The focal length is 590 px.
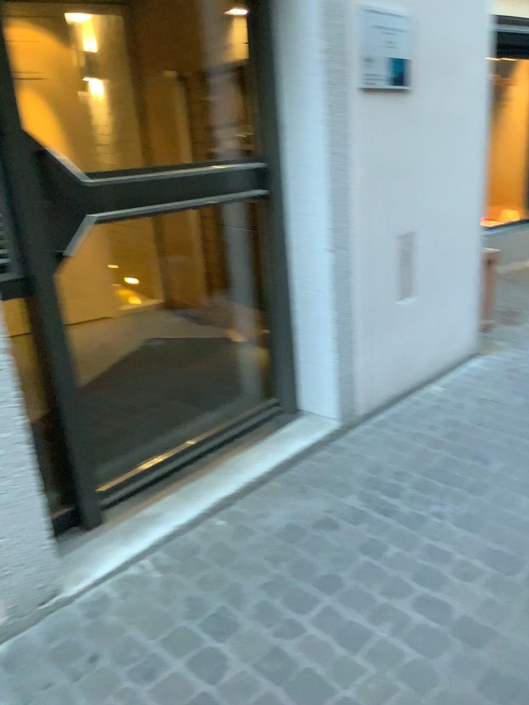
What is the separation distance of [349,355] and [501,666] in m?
1.38

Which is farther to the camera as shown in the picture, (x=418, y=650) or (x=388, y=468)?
(x=388, y=468)

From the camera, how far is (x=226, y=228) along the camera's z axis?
12.6 ft

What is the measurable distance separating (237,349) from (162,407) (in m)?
0.82

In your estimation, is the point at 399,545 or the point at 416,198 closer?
the point at 399,545

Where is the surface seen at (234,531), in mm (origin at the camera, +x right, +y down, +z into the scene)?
(-99, 634, 1994)

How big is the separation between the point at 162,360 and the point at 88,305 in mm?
1346

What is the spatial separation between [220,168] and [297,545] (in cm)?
139

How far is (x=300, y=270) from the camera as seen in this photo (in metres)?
2.47

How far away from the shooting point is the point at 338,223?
2.38 m

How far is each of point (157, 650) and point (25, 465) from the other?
59cm

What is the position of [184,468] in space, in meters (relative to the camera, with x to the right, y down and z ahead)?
(-0.31, 0.48, 2.29)

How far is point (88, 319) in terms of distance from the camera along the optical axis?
4617 mm

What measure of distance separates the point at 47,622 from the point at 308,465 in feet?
3.74

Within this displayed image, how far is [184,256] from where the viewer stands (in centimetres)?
436

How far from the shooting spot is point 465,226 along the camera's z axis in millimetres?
3221

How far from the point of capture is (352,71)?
2.28 m

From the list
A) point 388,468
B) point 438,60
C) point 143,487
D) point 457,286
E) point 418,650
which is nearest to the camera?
point 418,650

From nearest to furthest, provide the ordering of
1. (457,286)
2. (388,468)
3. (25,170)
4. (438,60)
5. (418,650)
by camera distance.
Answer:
(418,650)
(25,170)
(388,468)
(438,60)
(457,286)

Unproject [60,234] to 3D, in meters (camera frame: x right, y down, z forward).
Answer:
(-0.61, -0.33, 1.77)

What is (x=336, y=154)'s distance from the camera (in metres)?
2.30

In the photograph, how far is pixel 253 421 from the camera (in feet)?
8.50
